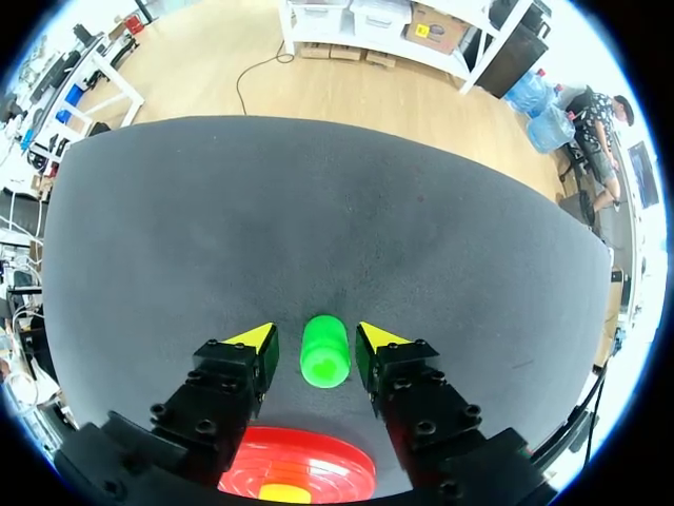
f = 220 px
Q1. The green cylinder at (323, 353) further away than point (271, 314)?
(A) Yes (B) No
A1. (B) No

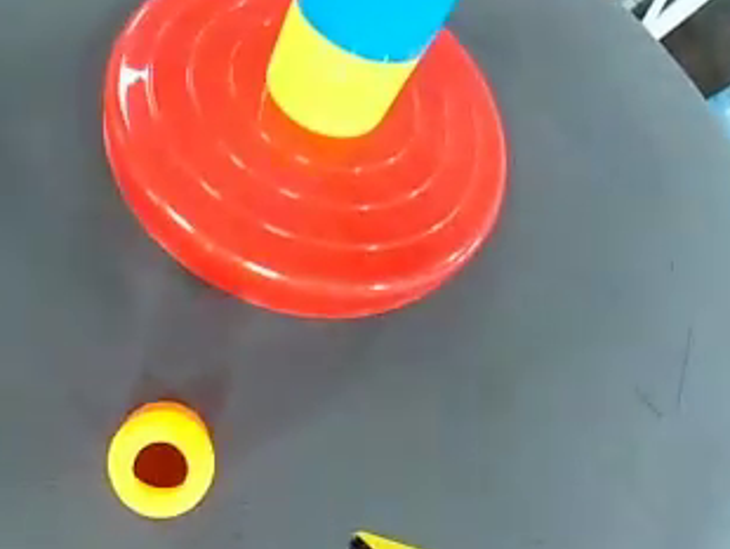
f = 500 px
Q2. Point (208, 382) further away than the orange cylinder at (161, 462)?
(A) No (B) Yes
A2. (B) Yes

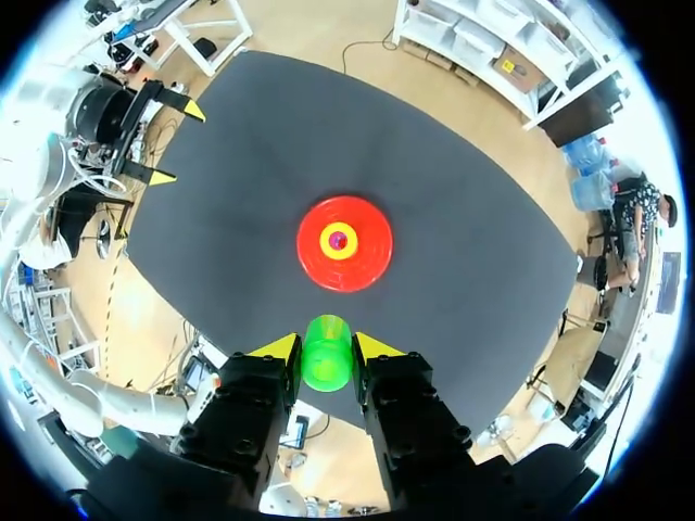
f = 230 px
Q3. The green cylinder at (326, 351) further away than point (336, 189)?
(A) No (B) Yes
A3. (A) No

